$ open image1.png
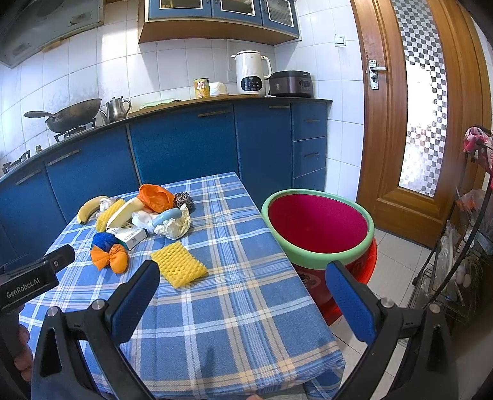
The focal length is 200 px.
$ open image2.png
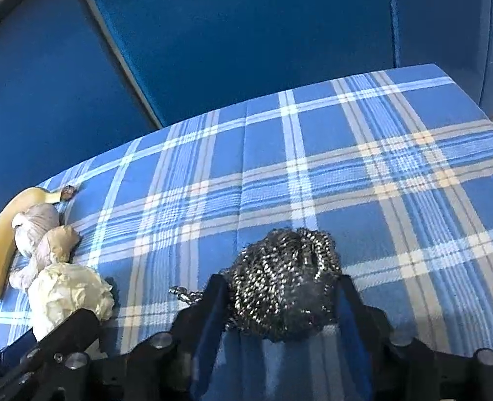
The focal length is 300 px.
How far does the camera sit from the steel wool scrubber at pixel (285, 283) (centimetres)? 11.4
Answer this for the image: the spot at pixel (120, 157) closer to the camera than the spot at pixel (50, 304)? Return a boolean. false
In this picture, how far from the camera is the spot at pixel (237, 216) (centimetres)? 17.7
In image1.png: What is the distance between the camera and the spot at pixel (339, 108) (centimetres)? 113.7
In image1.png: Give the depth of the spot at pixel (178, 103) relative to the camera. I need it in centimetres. 67.6
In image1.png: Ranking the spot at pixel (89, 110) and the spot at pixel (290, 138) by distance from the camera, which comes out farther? spot at pixel (290, 138)
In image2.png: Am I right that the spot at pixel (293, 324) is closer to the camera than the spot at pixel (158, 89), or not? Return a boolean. true
